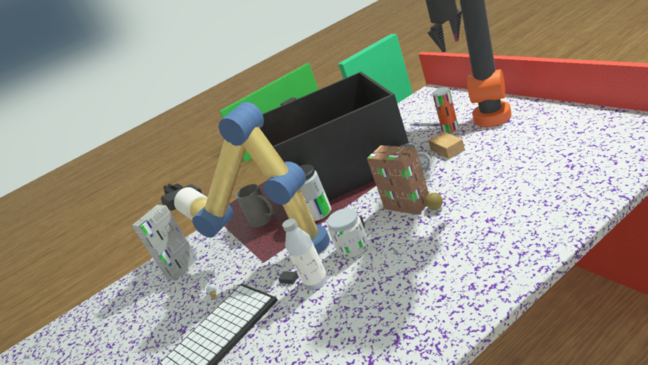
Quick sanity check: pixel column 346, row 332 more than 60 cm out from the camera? yep
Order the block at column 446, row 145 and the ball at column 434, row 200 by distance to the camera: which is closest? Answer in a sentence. Comparing the block at column 446, row 145 and the ball at column 434, row 200, the smaller distance from the camera belongs to the ball.
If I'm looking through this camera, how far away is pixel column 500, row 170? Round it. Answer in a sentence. From the viewpoint of this photo, pixel column 500, row 170 is 127 cm away.
